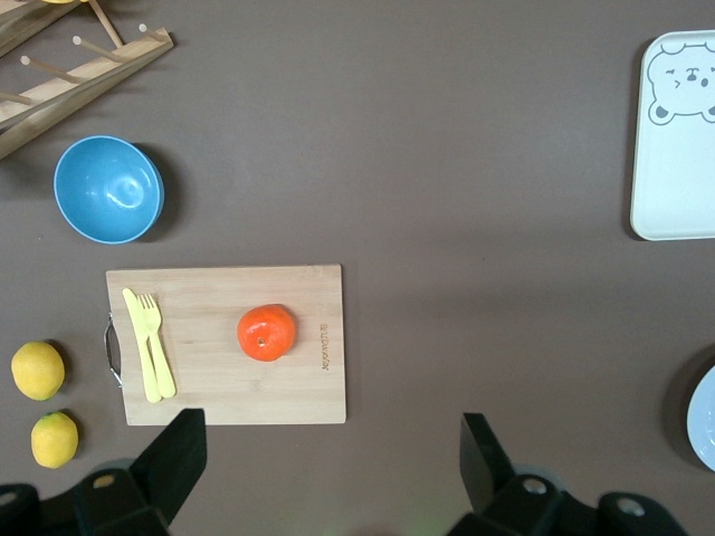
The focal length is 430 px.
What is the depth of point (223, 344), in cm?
62.2
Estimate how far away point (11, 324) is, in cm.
62.8
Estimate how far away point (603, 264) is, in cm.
61.0
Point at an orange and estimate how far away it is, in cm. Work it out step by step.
Position in the image: (266, 328)
Edge pixels: (239, 342), (295, 323)
Span in pixels = √((295 - 239)² + (342 - 323)²) = 59 px
Real span ≈ 7.7 cm
Distance = focal length · real span / span in pixels = 430 · 7.7 / 59 = 56.1 cm
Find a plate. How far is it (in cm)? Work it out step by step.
Position in the image: (674, 170)
Edge pixels: (673, 32), (673, 239)
Span in pixels = 239 - 32 = 207 px
Real span ≈ 26.6 cm
Distance = focal length · real span / span in pixels = 430 · 26.6 / 207 = 55.3 cm
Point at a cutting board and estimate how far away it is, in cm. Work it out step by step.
Position in the image: (296, 390)
Edge pixels: (119, 349), (343, 343)
Span in pixels = √((343 - 119)² + (349 - 343)²) = 224 px
Real span ≈ 32.6 cm
Distance = focal length · real span / span in pixels = 430 · 32.6 / 224 = 62.6 cm
